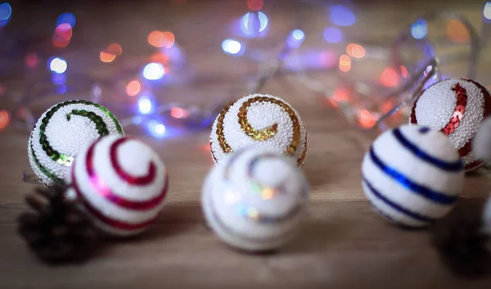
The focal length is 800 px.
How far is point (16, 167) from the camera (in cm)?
59.8
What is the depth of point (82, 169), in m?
0.464
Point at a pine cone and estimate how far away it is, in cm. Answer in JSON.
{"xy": [56, 228], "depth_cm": 44.5}
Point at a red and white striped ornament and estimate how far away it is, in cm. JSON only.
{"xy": [119, 184], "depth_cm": 45.7}
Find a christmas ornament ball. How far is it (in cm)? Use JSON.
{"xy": [255, 199], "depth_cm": 43.8}
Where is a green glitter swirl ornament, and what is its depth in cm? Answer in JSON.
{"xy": [66, 137], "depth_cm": 51.2}
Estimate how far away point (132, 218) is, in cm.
46.2
